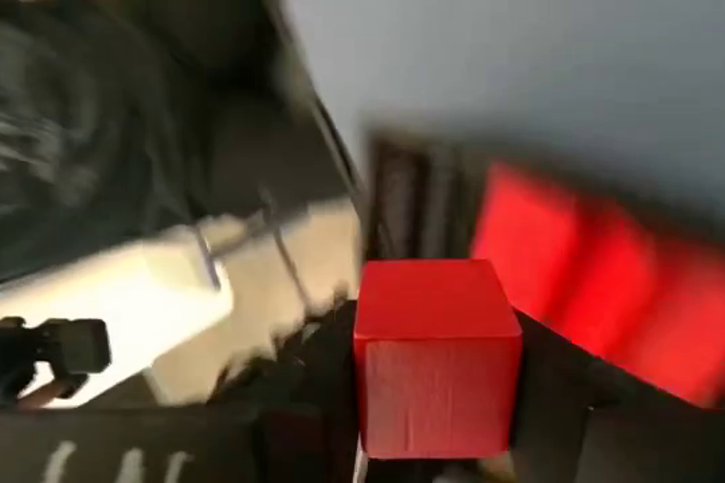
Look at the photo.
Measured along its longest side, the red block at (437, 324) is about 41 mm.
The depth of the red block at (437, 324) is 79 mm.
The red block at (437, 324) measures 29 mm across.
